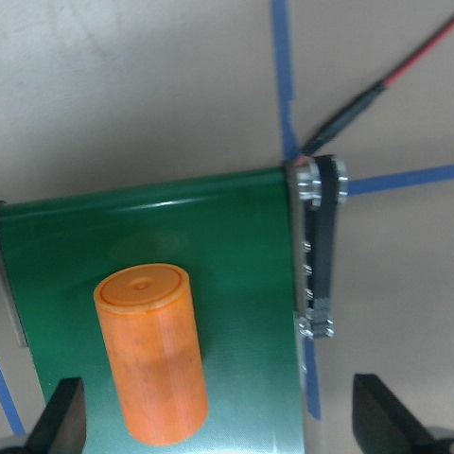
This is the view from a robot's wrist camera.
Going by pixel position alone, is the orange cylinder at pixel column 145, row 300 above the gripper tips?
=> yes
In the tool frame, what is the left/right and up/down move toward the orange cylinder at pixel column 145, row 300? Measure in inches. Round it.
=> left by 1, then up by 1
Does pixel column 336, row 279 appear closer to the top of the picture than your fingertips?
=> yes
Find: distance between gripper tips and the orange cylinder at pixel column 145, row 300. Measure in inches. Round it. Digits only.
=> 2
